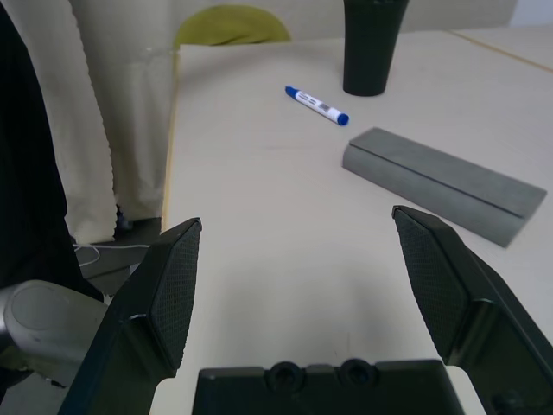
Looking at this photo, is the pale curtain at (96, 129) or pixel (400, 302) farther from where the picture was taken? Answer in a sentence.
Of the pair the pale curtain at (96, 129) and pixel (400, 302), the one farther out is the pale curtain at (96, 129).

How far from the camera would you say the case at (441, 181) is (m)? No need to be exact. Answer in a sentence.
In this image, the depth of the case at (441, 181) is roughly 0.28 m.

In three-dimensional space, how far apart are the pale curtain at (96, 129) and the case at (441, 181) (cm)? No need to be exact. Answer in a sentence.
The pale curtain at (96, 129) and the case at (441, 181) are 113 cm apart.

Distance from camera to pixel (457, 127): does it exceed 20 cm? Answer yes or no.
Yes

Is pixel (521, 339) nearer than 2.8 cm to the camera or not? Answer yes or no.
No

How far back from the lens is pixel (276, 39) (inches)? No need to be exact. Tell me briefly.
The z-distance from the camera to pixel (276, 39) is 41 in.

